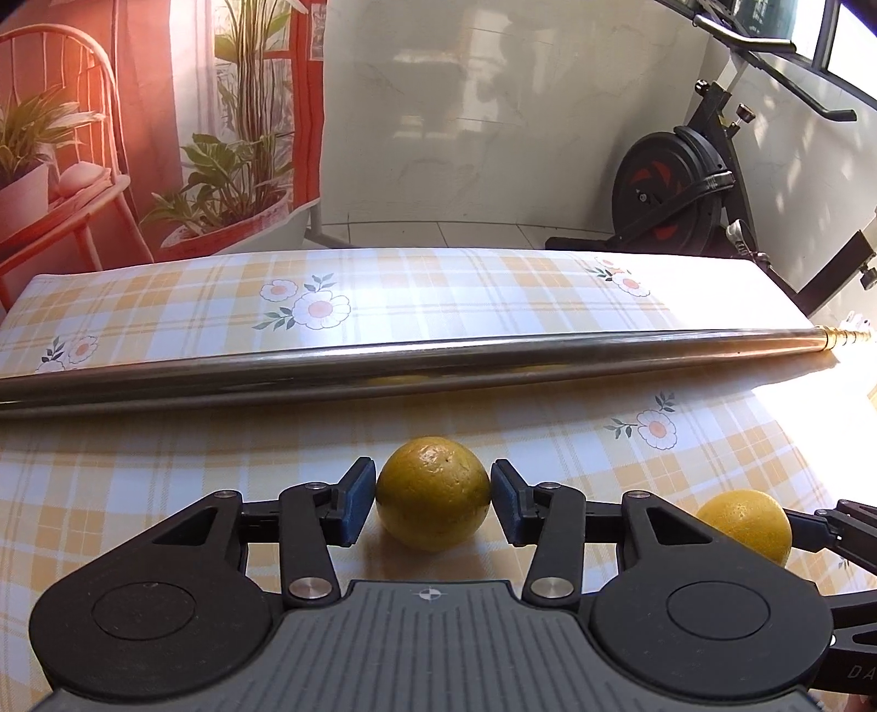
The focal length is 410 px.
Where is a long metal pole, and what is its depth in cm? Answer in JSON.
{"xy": [415, 367], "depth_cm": 20.8}
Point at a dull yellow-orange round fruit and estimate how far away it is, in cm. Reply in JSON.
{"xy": [433, 485], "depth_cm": 13.8}
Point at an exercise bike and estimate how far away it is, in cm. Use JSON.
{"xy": [680, 199], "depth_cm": 91.8}
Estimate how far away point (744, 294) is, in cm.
37.6
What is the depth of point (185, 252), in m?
0.712
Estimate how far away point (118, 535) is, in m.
0.141
